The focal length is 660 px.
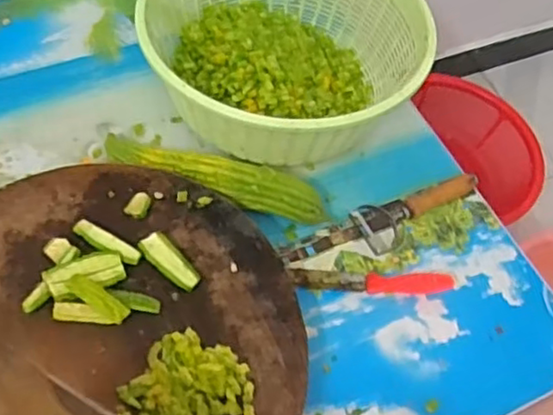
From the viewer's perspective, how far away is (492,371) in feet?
2.032

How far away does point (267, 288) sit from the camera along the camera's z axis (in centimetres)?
57.7

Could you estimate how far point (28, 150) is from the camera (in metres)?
0.666

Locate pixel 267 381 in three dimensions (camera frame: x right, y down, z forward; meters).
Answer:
(-0.007, 0.139, 0.536)

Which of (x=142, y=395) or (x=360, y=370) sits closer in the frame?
(x=142, y=395)

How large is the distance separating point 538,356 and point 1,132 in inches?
22.49

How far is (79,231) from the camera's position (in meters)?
0.566

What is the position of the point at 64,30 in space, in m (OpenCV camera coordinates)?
(-0.248, -0.207, 0.754)

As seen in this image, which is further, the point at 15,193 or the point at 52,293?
the point at 15,193

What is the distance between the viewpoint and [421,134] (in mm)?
736

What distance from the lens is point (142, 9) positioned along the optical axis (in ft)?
2.060

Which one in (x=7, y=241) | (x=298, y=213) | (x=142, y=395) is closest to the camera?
(x=142, y=395)

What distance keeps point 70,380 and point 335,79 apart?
0.417m

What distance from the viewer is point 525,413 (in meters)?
0.610

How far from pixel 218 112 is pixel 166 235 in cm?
12.1

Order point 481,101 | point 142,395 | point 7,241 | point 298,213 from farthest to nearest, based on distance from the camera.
point 481,101, point 298,213, point 7,241, point 142,395

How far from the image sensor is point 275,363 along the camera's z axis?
54.4 centimetres

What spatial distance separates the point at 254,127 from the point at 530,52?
3.315 ft

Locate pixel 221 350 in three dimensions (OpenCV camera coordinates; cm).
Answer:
(-4.5, 11.5, 54.0)

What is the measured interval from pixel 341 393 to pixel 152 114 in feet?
1.138

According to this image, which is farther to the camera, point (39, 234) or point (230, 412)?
point (39, 234)

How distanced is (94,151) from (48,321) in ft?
0.691

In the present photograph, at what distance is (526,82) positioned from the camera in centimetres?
139.4
